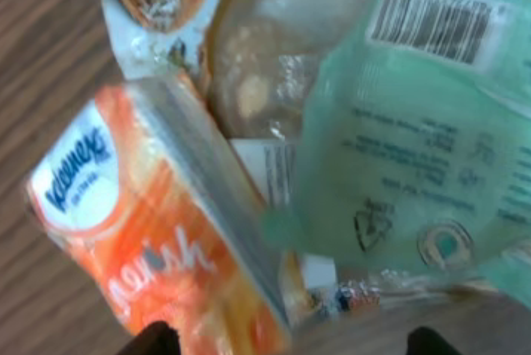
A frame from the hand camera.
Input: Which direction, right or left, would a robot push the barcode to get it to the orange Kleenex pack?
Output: left
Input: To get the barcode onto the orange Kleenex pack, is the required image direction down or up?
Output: down
